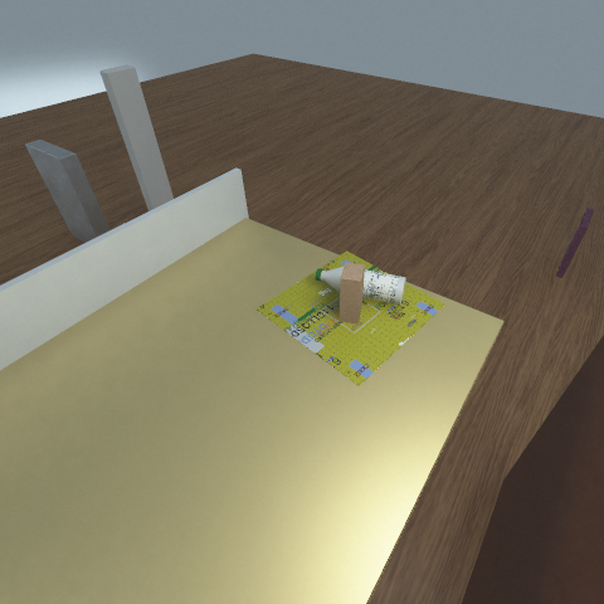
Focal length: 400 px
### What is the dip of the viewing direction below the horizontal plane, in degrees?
43°

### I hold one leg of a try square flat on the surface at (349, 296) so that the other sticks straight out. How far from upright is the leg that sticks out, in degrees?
90°

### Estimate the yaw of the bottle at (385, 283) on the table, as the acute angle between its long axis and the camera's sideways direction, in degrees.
20°

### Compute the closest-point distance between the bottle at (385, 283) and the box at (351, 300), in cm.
1.5 centimeters

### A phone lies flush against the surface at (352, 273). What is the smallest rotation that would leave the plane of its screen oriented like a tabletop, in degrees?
2°

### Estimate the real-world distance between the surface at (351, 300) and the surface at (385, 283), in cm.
11.0 centimeters

